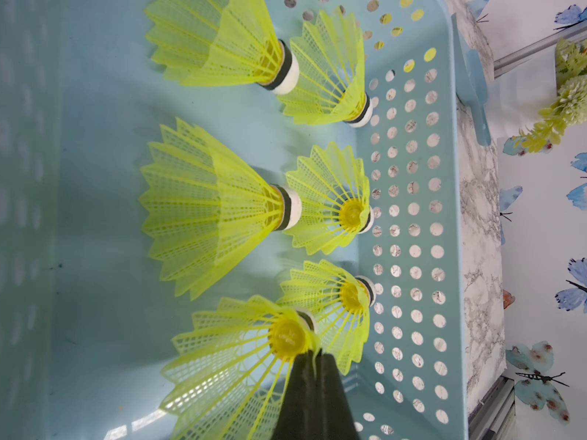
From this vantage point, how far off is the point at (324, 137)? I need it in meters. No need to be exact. I'd say 0.19 m.
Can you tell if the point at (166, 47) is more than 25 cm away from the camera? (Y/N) N
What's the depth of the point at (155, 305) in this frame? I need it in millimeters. Estimated at 119 mm.
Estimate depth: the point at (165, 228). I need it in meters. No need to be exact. 0.12 m or so.
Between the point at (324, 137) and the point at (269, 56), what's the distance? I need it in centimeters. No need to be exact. The distance is about 7 cm.
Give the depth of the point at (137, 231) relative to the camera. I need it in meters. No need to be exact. Roughly 0.12 m from the viewpoint.
